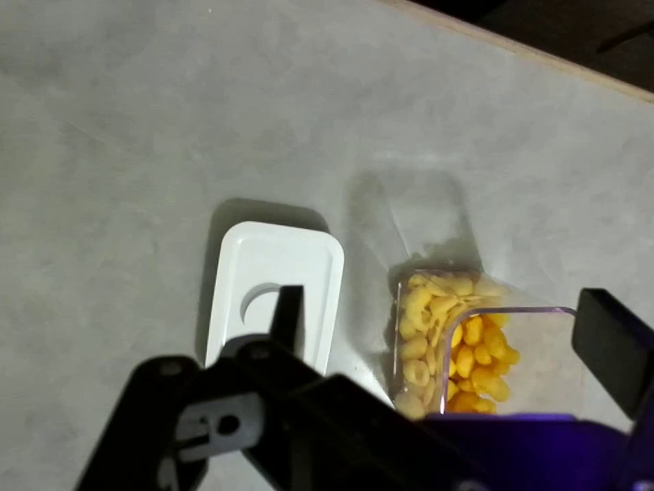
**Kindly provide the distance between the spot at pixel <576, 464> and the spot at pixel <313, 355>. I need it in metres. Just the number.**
0.40

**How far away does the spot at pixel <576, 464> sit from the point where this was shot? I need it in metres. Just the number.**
0.08

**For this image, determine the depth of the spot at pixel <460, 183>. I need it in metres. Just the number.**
0.46

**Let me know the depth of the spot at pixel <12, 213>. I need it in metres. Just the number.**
0.43

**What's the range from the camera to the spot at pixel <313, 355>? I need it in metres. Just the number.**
0.47

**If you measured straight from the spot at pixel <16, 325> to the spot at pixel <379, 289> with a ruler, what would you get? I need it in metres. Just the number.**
0.32

